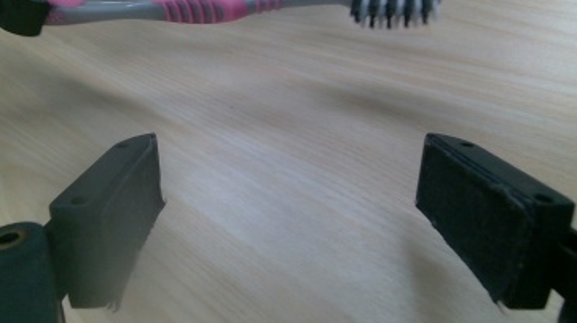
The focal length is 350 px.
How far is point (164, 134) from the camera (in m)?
0.164
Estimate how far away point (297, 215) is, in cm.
12.7
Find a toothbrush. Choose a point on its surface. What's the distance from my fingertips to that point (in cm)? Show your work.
Where the fingertips would meet: pixel (285, 152), depth ≈ 11.2 cm
Toothbrush: pixel (386, 2), depth ≈ 13.8 cm
Forward = object depth - fingertip depth = 13.8 - 11.2 = 2.6 cm
Right of the fingertips ≈ 4.3 cm
Down from the fingertips ≈ -5.8 cm
Straight-line distance = √(forward² + right² + down²) = √(2.6² + 4.3² + (-5.8)²) = 7.7 cm
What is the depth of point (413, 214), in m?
0.119
